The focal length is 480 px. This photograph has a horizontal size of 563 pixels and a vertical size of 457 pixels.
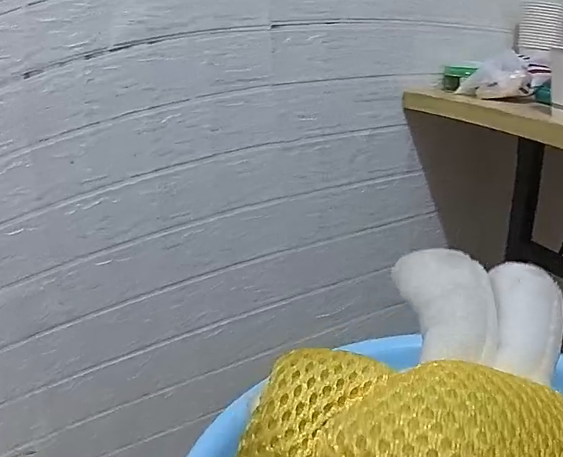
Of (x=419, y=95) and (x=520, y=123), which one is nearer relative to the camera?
(x=520, y=123)

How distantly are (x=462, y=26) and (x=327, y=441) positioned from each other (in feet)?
2.39

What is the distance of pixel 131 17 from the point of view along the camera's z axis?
1.677 feet

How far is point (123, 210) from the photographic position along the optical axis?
0.58 meters

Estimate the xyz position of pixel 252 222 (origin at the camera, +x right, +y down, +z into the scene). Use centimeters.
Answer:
(-3.9, -0.9, 65.3)

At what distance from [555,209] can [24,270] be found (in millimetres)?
818

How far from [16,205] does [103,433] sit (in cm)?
35.3

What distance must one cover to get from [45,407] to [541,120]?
28.49 inches

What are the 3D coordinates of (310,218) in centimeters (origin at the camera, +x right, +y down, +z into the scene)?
(4.1, -1.4, 68.5)

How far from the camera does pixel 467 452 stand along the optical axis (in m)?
0.07

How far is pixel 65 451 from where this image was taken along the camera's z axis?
62.7 cm

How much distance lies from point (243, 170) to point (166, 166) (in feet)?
0.33

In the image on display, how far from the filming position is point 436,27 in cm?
65.2

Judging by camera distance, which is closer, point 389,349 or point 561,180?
point 389,349

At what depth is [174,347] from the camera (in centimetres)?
66.0

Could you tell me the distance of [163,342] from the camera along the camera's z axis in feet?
2.14

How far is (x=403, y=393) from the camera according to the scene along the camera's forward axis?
0.282 ft

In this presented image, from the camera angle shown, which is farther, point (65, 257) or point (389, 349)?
point (65, 257)

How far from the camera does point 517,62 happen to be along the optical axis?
552 mm

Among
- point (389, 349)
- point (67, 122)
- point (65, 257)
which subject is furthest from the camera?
point (65, 257)

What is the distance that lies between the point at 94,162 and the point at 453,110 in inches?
17.46

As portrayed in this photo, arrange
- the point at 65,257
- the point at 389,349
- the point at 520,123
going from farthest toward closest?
1. the point at 65,257
2. the point at 520,123
3. the point at 389,349

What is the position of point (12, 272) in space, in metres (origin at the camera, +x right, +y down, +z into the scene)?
(-0.344, 0.034, 0.542)
